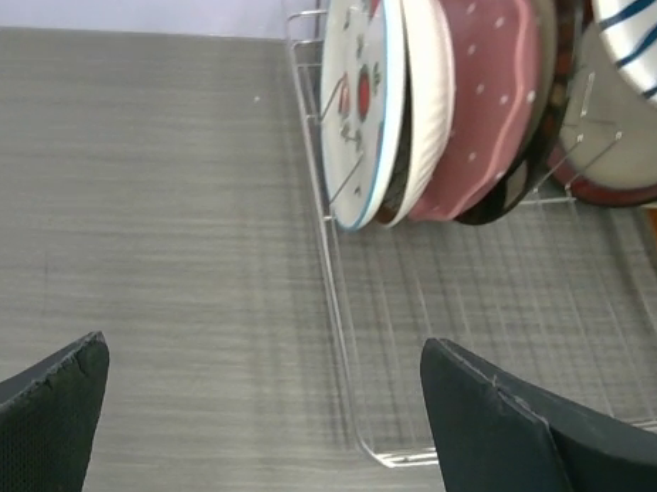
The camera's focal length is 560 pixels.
(1) depth from camera for the point at (14, 309)
A) 177.1 centimetres
B) 20.5 centimetres
C) 86.3 centimetres
D) 42.0 centimetres
Solution: D
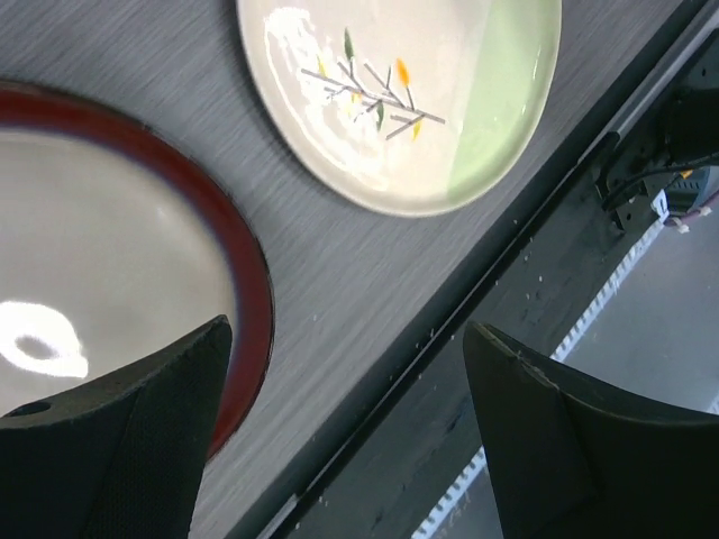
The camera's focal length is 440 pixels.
(2) depth from camera for the point at (102, 371)
A) 58.3 centimetres
B) 20.6 centimetres
C) 12.2 centimetres
D) 34.7 centimetres
Solution: B
